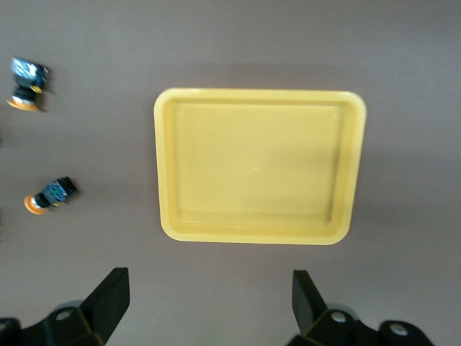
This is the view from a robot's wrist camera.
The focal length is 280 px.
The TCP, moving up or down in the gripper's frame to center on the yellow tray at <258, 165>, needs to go 3.7 centimeters up.
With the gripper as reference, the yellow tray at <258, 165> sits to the right.
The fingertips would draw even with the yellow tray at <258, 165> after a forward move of 32.8 centimeters.
